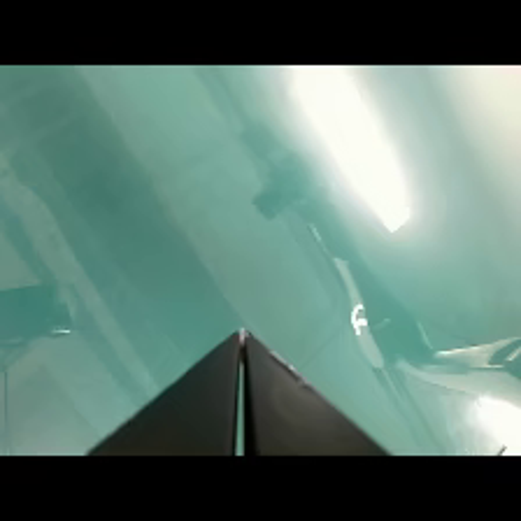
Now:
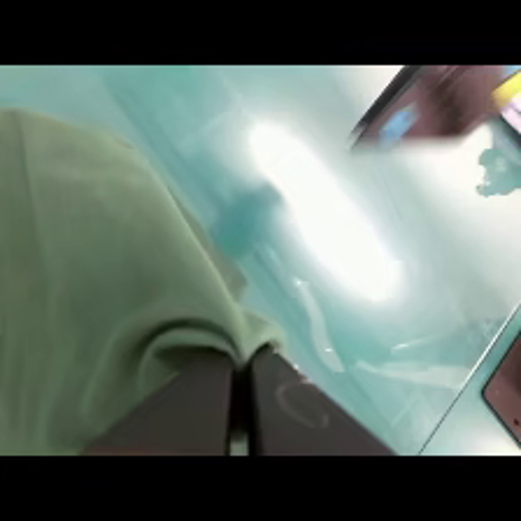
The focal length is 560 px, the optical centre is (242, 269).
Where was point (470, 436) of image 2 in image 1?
out of view
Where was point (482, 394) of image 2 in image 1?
out of view
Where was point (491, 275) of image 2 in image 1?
out of view
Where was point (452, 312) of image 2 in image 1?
out of view
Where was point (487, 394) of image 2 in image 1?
out of view
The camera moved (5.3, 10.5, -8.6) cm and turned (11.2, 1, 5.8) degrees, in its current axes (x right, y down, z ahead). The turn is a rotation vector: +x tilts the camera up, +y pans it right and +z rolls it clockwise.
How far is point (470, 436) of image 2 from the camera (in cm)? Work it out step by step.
Same point in image 1: out of view, so can't triangulate
Depth ≈ 62.0 cm
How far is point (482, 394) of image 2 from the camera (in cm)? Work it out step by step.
Same point in image 1: out of view, so can't triangulate
Depth ≈ 64.2 cm
